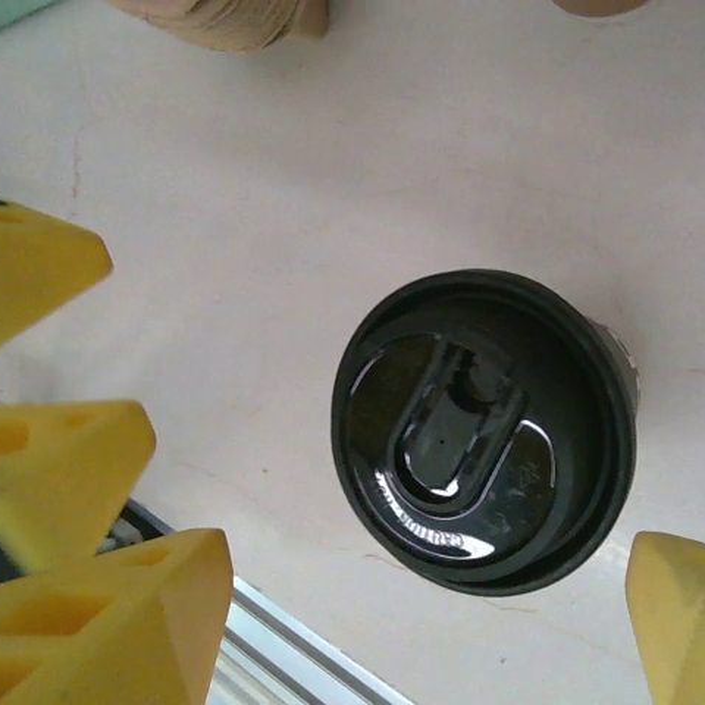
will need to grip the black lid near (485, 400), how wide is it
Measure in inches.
3.2 in or so.
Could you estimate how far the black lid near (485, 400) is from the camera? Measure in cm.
Maybe 14.1 cm.
